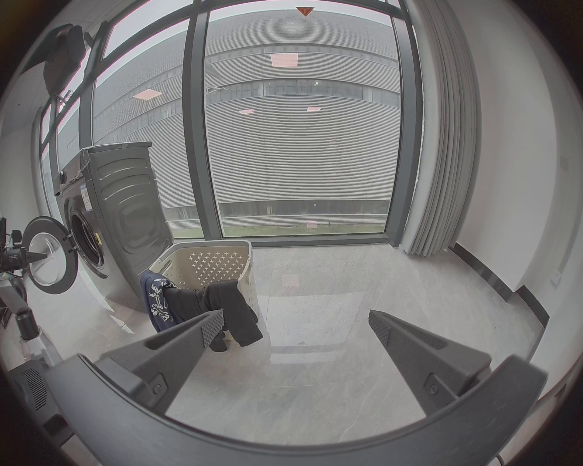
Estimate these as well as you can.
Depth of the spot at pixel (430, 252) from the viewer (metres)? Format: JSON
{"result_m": 0.968}
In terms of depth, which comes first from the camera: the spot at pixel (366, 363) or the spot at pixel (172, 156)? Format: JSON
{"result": "spot at pixel (366, 363)"}
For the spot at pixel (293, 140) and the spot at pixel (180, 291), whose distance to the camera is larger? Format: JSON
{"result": "spot at pixel (293, 140)"}
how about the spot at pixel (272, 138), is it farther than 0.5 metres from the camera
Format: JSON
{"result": true}
